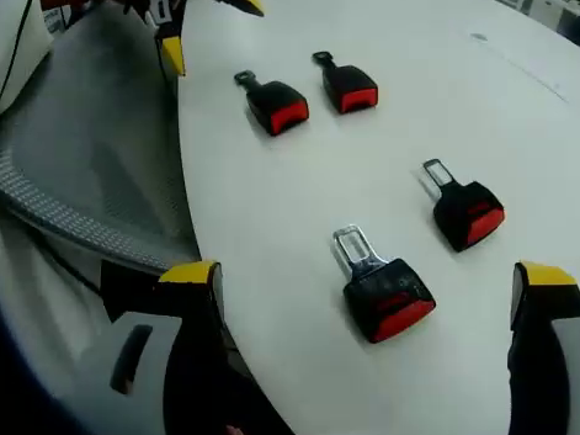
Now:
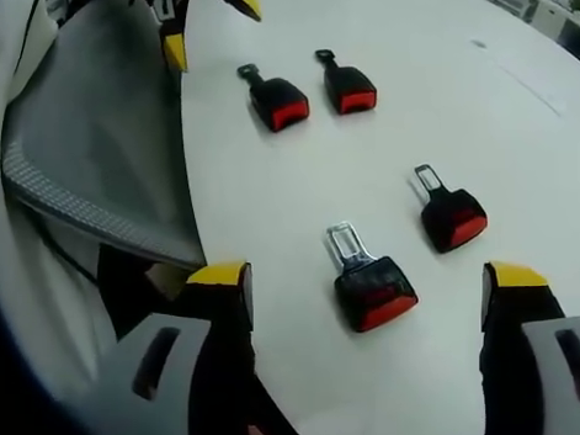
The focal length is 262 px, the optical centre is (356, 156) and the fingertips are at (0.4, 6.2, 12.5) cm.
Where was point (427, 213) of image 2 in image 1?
[440, 210]
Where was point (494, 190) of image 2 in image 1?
[506, 181]
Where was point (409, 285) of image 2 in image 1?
[425, 288]
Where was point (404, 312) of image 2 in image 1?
[421, 318]
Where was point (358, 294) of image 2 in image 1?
[369, 301]
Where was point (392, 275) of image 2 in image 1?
[406, 279]
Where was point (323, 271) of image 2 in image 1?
[330, 279]
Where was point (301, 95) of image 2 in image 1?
[299, 96]
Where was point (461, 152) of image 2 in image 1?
[469, 144]
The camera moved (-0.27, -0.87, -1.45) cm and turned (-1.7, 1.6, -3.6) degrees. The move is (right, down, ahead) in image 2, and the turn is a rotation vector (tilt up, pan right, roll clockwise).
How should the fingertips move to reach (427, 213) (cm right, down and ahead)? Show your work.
Same point in image 1: (440, 210)
Lens distortion: small
With the camera's turn undone = (440, 210) rotated by (1.7, -1.6, 3.6) degrees = (428, 206)
Shift in y = 206 - 213 = -7 px, too small to triangulate
Estimated depth ≈ 22.8 cm
Right of the camera ≈ 6.5 cm
Down from the camera ≈ 5.2 cm
From the fingertips = (right, down, depth) - fingertips = (6.5, 5.2, 22.8) - (0.4, 6.2, 12.5) = (6.1, -1.0, 10.3) cm
If I closed now, would that point be between the fingertips? no
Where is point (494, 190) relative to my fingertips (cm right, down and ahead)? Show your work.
Same point in image 1: (506, 181)
Lens distortion: too large to triangulate
Estimated depth ≈ 28.2 cm
Right of the camera ≈ 16.6 cm
Down from the camera ≈ 4.1 cm
From the fingertips = (right, down, depth) - fingertips = (16.6, 4.1, 28.2) - (0.4, 6.2, 12.5) = (16.2, -2.1, 15.7) cm
If I closed now, would that point be between the fingertips? no
